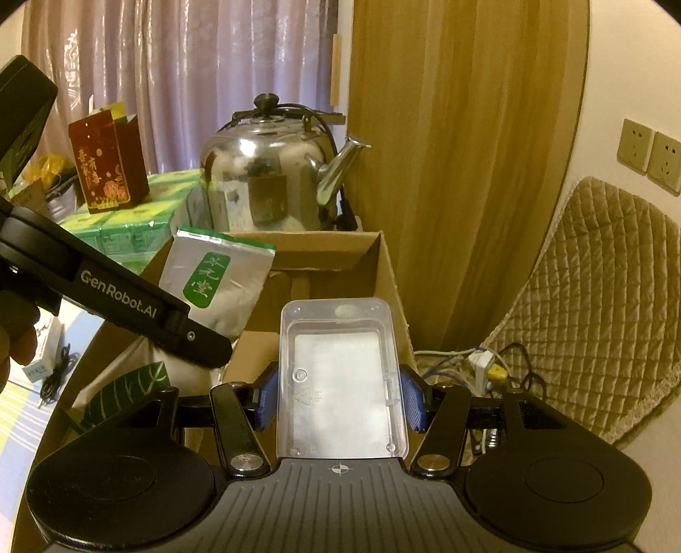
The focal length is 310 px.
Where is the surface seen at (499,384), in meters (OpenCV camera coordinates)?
(0.368, 0.204, 0.638)

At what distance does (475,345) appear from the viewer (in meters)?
0.897

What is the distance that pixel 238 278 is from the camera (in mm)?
208

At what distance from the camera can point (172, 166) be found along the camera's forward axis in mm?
1299

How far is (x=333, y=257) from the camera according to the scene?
0.301 metres

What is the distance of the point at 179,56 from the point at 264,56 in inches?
15.58

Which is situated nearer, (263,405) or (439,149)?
(263,405)

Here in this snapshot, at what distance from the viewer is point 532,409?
71 millimetres

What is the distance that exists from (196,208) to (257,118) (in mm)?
182

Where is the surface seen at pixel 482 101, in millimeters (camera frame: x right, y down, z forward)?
(274, -365, 476)

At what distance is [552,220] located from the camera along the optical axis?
636 mm

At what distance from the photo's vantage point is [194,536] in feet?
0.118

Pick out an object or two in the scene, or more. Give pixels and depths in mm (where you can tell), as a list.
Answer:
- clear plastic case (341,379)
- red gift box (109,162): 370 mm
- foil bag (217,281): 196 mm

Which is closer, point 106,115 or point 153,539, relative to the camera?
point 153,539

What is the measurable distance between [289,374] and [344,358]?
2.4 centimetres

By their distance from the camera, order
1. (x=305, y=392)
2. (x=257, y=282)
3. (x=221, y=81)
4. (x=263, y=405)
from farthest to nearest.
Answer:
(x=221, y=81) → (x=257, y=282) → (x=305, y=392) → (x=263, y=405)

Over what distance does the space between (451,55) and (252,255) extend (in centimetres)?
51.7

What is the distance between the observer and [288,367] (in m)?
0.131
